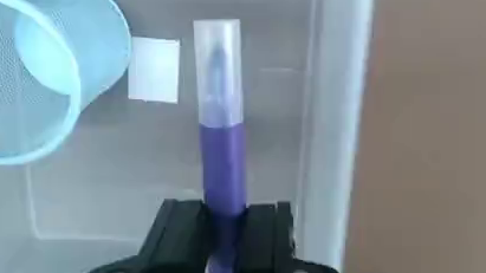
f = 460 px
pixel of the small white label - 153,70
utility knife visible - No
